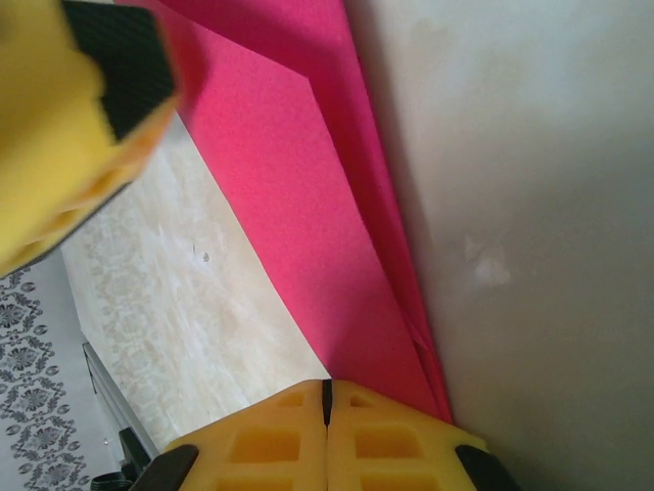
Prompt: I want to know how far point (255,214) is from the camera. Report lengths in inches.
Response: Close to 3.8 inches.

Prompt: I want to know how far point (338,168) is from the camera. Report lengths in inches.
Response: Close to 2.9 inches.

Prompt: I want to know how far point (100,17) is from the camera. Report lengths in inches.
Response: Close to 2.6 inches.

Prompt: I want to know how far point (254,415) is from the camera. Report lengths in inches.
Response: Close to 2.9 inches.

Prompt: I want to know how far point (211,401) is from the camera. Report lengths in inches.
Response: Close to 6.8 inches.

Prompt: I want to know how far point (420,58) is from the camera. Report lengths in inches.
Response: Close to 2.4 inches.

